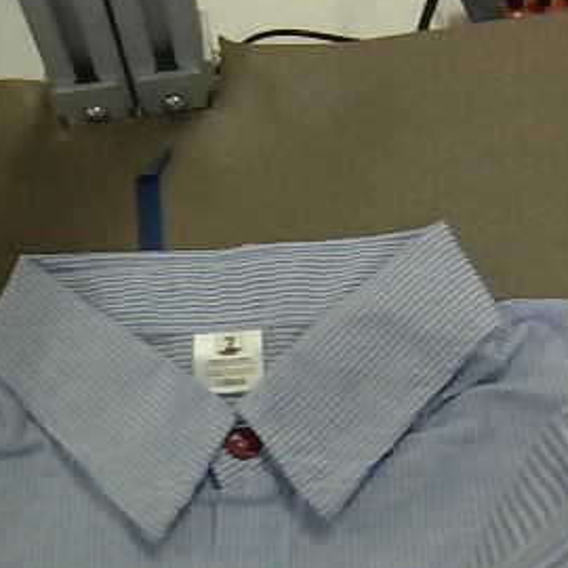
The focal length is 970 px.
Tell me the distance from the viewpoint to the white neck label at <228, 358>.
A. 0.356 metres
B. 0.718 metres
A. 0.356 metres
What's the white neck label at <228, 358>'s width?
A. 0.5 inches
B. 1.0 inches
B. 1.0 inches
